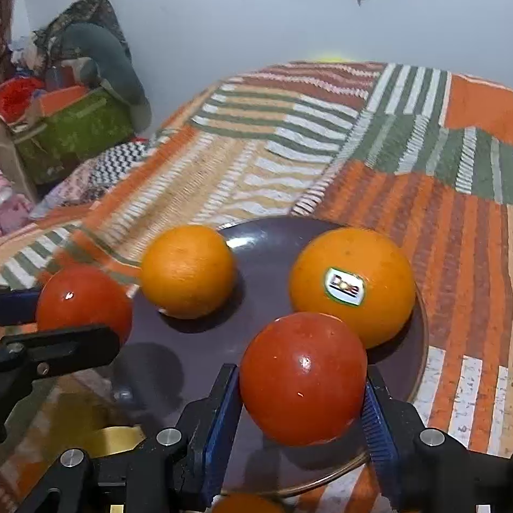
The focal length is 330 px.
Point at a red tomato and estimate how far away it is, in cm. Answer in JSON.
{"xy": [305, 365], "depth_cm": 9.5}
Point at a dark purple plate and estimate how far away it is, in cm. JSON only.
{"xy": [167, 365], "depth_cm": 19.5}
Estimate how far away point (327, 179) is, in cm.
29.6
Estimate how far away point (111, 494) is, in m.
0.06
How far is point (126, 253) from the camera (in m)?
0.28
